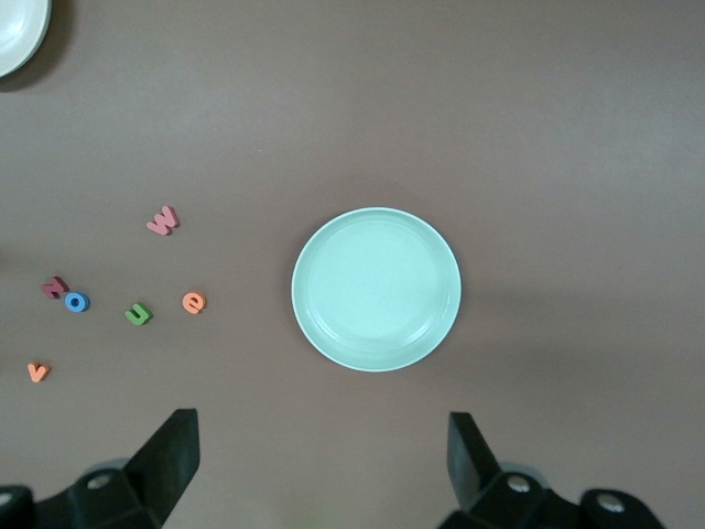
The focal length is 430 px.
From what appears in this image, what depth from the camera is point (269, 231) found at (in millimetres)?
514

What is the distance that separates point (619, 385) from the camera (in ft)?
1.779

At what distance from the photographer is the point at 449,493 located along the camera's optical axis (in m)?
0.579

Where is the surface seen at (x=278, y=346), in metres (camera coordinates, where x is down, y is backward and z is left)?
(0.102, -0.543, 0.098)

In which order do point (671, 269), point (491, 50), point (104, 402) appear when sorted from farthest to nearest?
point (104, 402) → point (671, 269) → point (491, 50)

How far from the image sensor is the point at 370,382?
1.804 ft

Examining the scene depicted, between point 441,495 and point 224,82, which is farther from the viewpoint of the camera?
point 441,495

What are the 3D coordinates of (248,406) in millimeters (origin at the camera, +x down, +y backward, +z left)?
(184, -561, 141)

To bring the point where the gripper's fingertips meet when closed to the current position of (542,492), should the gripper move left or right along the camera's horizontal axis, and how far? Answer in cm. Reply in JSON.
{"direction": "right", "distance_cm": 5.6}

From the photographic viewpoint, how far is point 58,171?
505 millimetres

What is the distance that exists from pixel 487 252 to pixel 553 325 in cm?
12.7

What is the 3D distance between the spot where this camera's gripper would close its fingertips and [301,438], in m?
0.443

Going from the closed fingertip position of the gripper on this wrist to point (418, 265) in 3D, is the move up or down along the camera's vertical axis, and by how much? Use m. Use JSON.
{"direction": "up", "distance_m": 0.061}

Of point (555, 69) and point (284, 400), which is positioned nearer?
point (555, 69)

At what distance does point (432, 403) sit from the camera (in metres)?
0.553

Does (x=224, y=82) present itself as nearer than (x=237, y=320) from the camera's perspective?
Yes

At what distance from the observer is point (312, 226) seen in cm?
51.1

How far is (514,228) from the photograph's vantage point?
0.506 metres

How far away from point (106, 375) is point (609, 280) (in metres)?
0.652

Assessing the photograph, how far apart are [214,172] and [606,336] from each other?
1.710ft

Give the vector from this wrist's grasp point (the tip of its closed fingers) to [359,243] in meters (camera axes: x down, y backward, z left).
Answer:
(-0.087, -0.342, -0.016)

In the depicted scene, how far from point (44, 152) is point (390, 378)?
50.2 cm

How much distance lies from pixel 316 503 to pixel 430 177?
1.518 ft

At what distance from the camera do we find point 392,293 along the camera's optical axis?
52.0cm

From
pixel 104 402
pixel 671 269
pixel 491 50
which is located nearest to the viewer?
pixel 491 50

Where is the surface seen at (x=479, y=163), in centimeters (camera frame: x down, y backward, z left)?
(-11.9, -49.3, -14.4)

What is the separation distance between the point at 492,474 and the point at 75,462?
0.668 m
